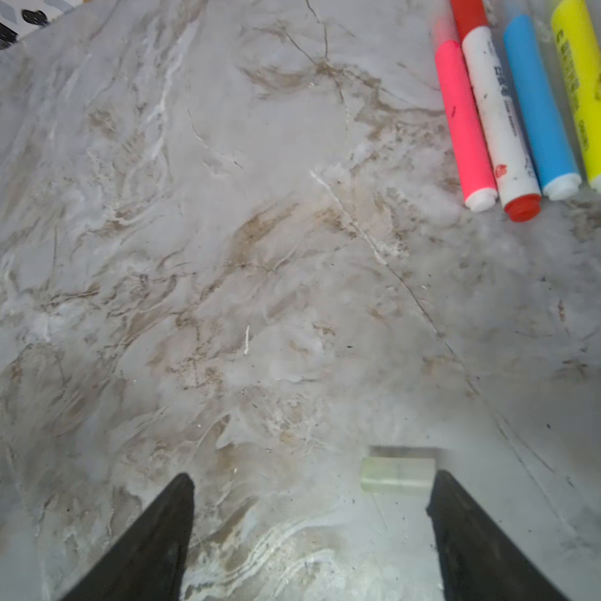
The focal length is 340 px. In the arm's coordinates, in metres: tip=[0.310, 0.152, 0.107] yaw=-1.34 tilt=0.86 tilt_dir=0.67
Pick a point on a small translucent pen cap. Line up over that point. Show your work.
Small translucent pen cap: pixel (399, 474)
Where the gripper would land: (390, 454)
Error right in the image ≈ 0.004 m
Error up in the image ≈ -0.007 m
Image right, in the arm's axes = (cos(yaw), sin(yaw)) = (cos(-1.34), sin(-1.34)) = (0.229, -0.973)
Image up, in the arm's axes = (-sin(yaw), cos(yaw)) = (0.973, 0.229)
Move = error right × image right + error up × image up = 0.004 × (0.229, -0.973) + (-0.007) × (0.973, 0.229) = (-0.006, -0.005) m
New position = tip + move = (0.310, 0.152) + (-0.006, -0.005) = (0.304, 0.147) m
Distance to move = √((-0.006)² + (-0.005)²) = 0.008 m
Lined up before moving (within 0.02 m)? 0.008 < 0.02, so yes
